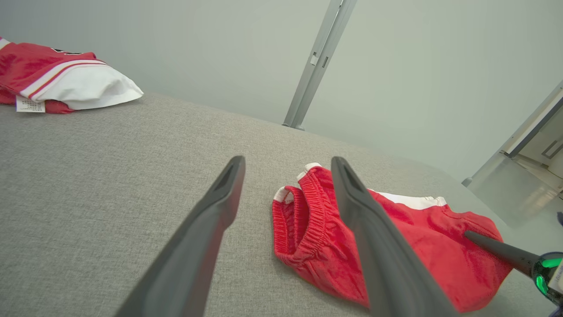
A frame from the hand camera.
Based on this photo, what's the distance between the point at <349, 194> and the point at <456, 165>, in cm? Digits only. 123.5
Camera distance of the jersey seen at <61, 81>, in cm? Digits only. 24.0
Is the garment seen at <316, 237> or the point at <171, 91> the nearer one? garment seen at <316, 237>
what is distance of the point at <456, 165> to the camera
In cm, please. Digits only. 101.0
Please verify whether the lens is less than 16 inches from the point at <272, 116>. No
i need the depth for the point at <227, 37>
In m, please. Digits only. 0.561
